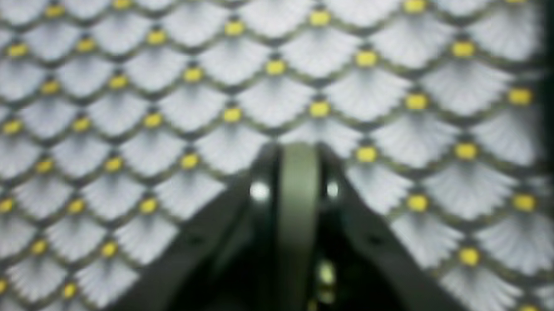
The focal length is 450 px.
Estimate how far from the lens the spot at pixel (281, 96) is. I need it in inches. Just the number.
Answer: 7.7
Guess how far the spot at pixel (414, 300) is from the lens. I need it in inches. Just the number.
Answer: 2.7
Estimate the camera's range to the spot at pixel (359, 119). I need it in inches. Just the number.
Answer: 7.3
How far does the spot at pixel (241, 152) lie from the point of view of this shot, in inches? Just the number.
Answer: 7.7
What distance separates the spot at pixel (373, 80) from the camera, in inches? Just the number.
Answer: 7.3
The spot at pixel (241, 152) to the spot at pixel (344, 159), how far, in inches? Just the number.
Answer: 1.8
how about the spot at pixel (344, 159), is it farther than 4 inches from the camera
Answer yes or no.
Answer: yes
So is the spot at pixel (487, 156) further from the camera than 4 inches, would you say? Answer yes or no.
Answer: yes
